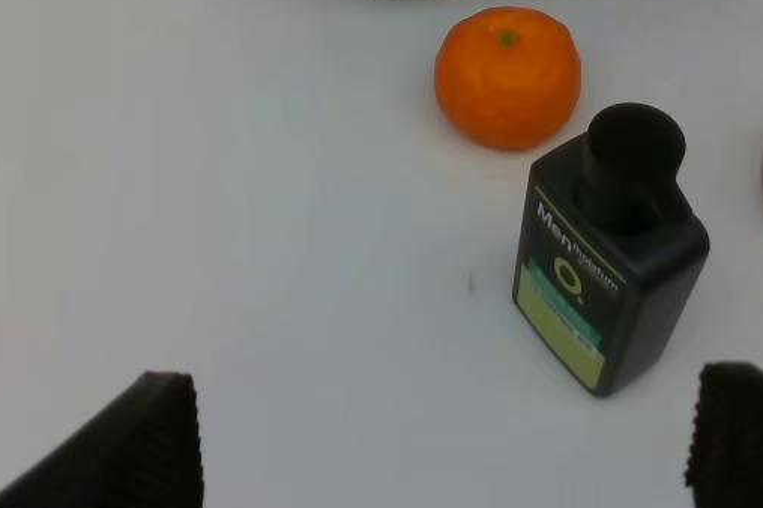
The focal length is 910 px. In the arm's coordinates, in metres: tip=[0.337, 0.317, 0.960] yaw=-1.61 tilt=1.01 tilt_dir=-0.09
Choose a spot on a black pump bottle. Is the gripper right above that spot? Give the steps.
Black pump bottle: at (613, 245)
Where the gripper would land: below the picture
Offset right in the picture ≈ 0.076 m
Offset up in the picture ≈ 0.113 m
Picture right, in the arm's axes = (cos(yaw), sin(yaw)) = (cos(-1.61), sin(-1.61)) = (-0.039, -0.999)
Picture up, in the arm's axes = (-sin(yaw), cos(yaw)) = (0.999, -0.039)
Move = offset right × picture right + offset up × picture up = 0.076 × (-0.039, -0.999) + 0.113 × (0.999, -0.039) = (0.110, -0.080) m
New position = tip + move = (0.337, 0.317) + (0.110, -0.080) = (0.447, 0.237) m
Length of the move = √(0.110² + (-0.080)²) = 0.136 m
Lined up (within 0.02 m)? 0.136 ≥ 0.02, so no
